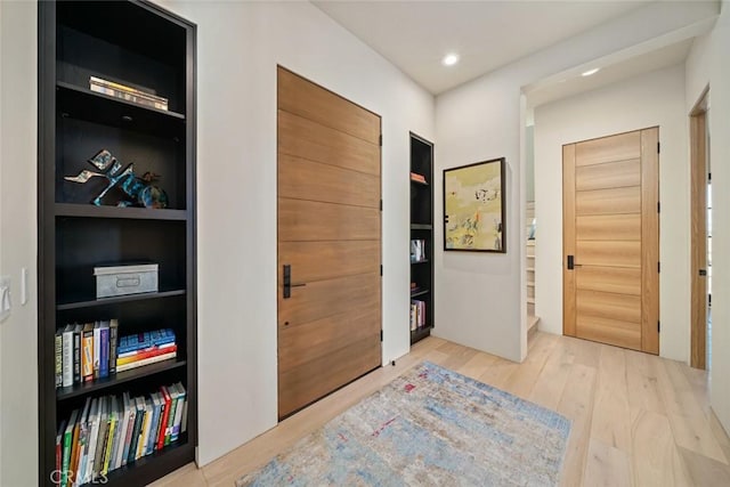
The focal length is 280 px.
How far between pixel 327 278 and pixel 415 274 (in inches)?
63.7

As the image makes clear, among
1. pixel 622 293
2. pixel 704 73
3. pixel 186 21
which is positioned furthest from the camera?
pixel 622 293

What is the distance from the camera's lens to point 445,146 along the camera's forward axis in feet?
10.4

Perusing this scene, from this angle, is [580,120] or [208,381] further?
[580,120]

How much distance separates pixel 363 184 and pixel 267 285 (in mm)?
1171

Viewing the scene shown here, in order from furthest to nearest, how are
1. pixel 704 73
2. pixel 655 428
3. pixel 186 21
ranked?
pixel 704 73, pixel 655 428, pixel 186 21

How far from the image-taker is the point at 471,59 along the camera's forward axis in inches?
102

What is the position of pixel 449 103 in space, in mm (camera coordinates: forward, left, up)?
(3133, -960, 1585)

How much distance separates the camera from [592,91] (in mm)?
3102

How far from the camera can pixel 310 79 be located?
196cm

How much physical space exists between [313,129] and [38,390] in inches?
74.1

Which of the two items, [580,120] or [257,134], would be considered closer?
[257,134]

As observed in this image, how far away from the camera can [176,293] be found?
4.60 ft

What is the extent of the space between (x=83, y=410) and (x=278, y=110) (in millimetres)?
1872

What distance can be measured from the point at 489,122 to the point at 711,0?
144cm

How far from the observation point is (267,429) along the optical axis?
1.73 m

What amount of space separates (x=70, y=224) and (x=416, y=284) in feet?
9.85

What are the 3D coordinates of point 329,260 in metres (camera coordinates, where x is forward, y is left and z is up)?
(2.12, 0.27, -0.13)

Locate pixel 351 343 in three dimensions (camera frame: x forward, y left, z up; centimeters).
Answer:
(229, 11, -83)

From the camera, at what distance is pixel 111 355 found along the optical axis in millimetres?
1294

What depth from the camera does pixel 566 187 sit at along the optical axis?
10.8 feet

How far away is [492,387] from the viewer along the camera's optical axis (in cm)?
222

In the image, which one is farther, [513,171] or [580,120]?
[580,120]
